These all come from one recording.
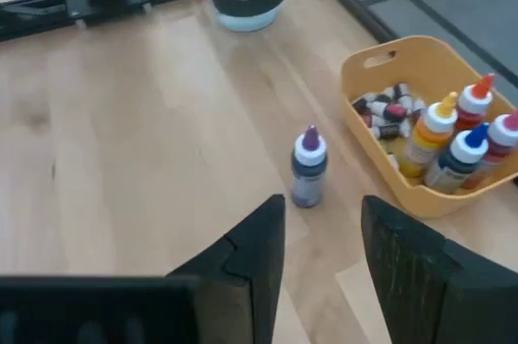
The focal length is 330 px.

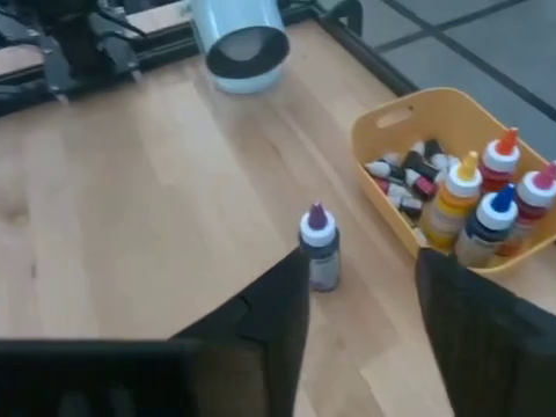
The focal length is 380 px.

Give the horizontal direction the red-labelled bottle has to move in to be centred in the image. left
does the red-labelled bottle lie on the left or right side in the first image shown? right
